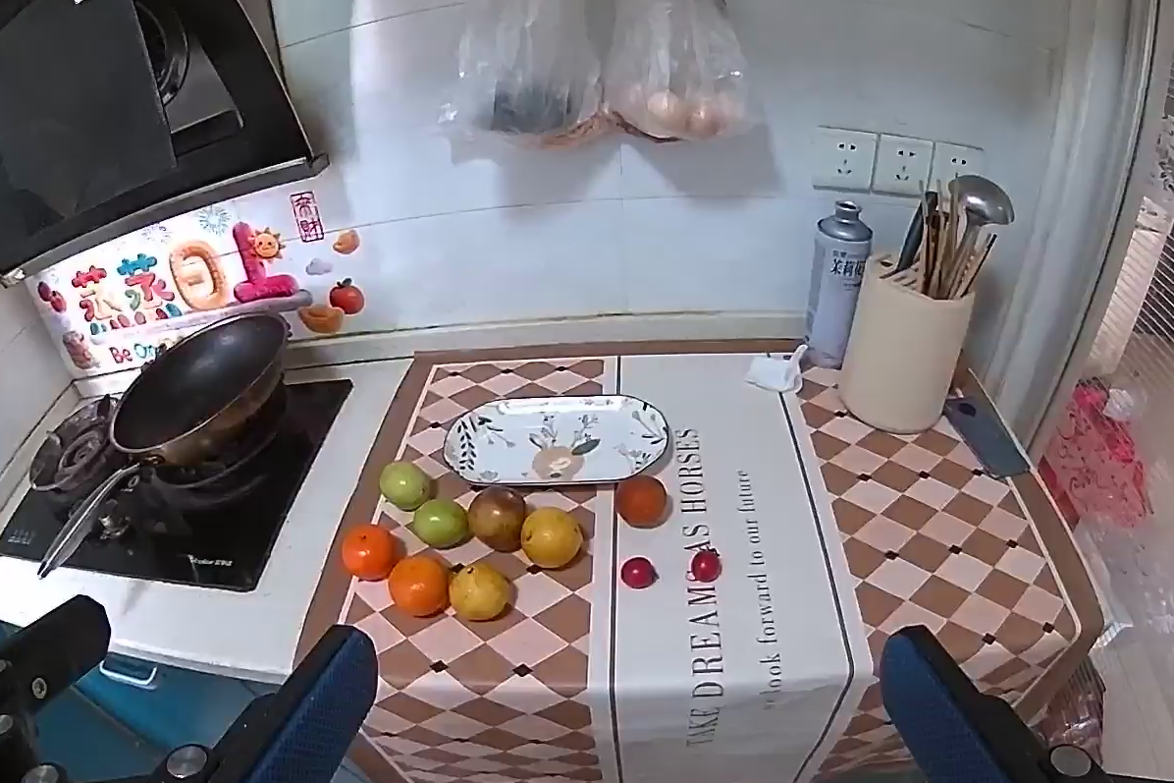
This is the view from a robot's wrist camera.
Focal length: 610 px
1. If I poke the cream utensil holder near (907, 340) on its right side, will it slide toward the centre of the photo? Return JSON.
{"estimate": "yes"}
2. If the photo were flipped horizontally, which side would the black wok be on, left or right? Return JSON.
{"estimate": "right"}
